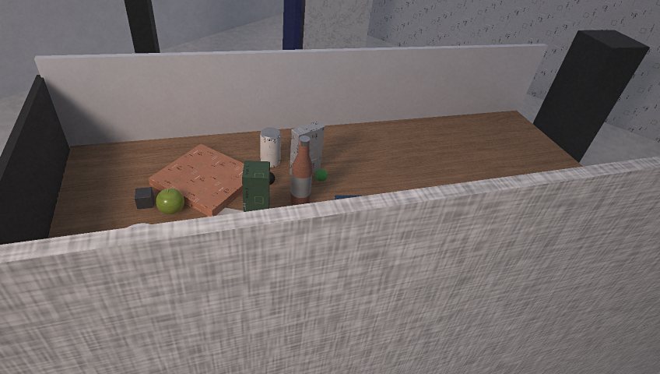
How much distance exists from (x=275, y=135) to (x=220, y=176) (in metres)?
0.21

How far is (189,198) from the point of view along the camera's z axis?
3.932ft

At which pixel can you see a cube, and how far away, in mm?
(144, 198), 1167 mm

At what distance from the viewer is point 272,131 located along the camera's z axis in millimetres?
1340

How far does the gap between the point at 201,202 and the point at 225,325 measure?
770 millimetres

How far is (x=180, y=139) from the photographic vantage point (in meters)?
1.46

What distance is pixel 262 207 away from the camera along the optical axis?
3.689 ft

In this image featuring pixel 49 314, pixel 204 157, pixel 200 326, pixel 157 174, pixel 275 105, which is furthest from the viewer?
pixel 275 105

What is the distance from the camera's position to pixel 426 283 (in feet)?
1.79

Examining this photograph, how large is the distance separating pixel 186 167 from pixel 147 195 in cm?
17.0

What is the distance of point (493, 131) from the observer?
1.73 m

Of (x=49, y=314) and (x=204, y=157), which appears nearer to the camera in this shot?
(x=49, y=314)

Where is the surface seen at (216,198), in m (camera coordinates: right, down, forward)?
(-0.329, 0.033, 1.210)

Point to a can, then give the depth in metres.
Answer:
(271, 146), 1.330 metres

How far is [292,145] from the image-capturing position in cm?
129.9

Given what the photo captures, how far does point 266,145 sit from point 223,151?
19.4cm

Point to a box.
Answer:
[202, 179]

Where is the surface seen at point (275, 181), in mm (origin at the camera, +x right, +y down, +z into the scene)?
(-176, -16, 1340)

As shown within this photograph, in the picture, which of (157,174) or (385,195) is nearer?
(385,195)

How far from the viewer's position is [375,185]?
4.528 feet

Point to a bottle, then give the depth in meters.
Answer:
[301,174], 1.176 meters
